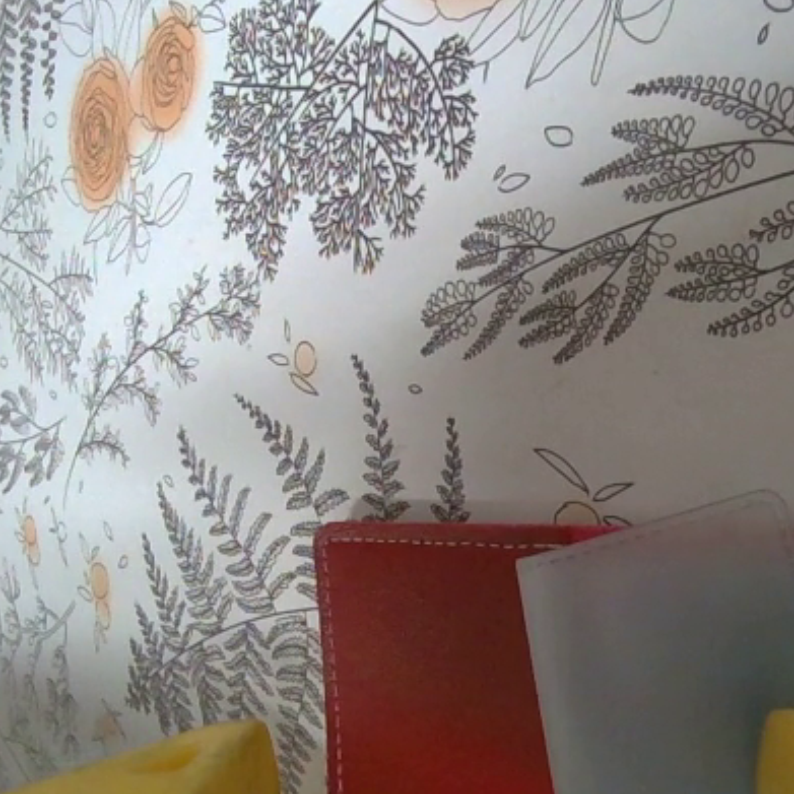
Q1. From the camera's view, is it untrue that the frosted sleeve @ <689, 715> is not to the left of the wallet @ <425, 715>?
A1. No.

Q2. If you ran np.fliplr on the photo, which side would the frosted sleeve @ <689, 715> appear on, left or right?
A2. Left.

